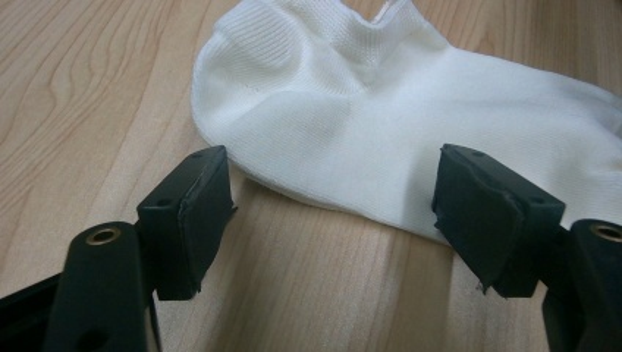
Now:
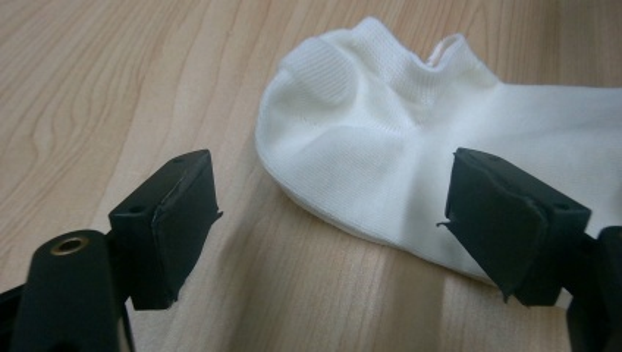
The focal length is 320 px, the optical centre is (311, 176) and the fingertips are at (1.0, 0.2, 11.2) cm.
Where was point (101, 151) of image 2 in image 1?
[121, 100]
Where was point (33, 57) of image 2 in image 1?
[48, 10]
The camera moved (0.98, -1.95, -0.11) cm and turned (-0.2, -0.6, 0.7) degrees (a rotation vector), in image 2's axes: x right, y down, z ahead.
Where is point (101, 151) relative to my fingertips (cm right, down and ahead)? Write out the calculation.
Match in image 1: (121, 100)
Lens distortion: small
With the camera's turn undone = (121, 100) rotated by (0.2, 0.6, -0.7) degrees = (124, 102)
Shift in y = 102 - 151 = -49 px
Pixels from centre = 102 - 176 = -74 px
Depth = (focal length * move down - pixels from centre * move ahead) / shift = (320 * (-1.95) - (-74) * (-0.11)) / (-49) = (-624 - 8.14) / (-49) = -632.14 / (-49) = 12.9 cm
Right of the camera = (x - centre x) * depth / focal length = (101 - 311) * 12.9 / 320 = -8.5 cm
Down from the camera = (y - centre y) * depth / focal length = (151 - 176) * 12.9 / 320 = -1.0 cm
From the fingertips = (right, down, depth) - fingertips = (-8.5, -1.0, 12.9) - (1.0, 0.2, 11.2) = (-9.5, -1.2, 1.7) cm
Between the fingers? no
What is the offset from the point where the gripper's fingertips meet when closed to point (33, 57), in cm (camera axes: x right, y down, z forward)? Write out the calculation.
Match in image 1: (48, 10)
Lens distortion: small
With the camera's turn undone = (48, 10) rotated by (0.2, 0.6, -0.7) degrees = (51, 13)
Shift in y = 13 - 57 = -44 px
Pixels from centre = 13 - 176 = -163 px
Depth = (focal length * move down - pixels from centre * move ahead) / shift = (320 * (-1.95) - (-163) * (-0.11)) / (-44) = (-624 - 17.93) / (-44) = -641.93 / (-44) = 14.6 cm
Right of the camera = (x - centre x) * depth / focal length = (33 - 311) * 14.6 / 320 = -12.7 cm
Down from the camera = (y - centre y) * depth / focal length = (57 - 176) * 14.6 / 320 = -5.4 cm
From the fingertips = (right, down, depth) - fingertips = (-12.7, -5.4, 14.6) - (1.0, 0.2, 11.2) = (-13.7, -5.6, 3.4) cm
Between the fingers? no
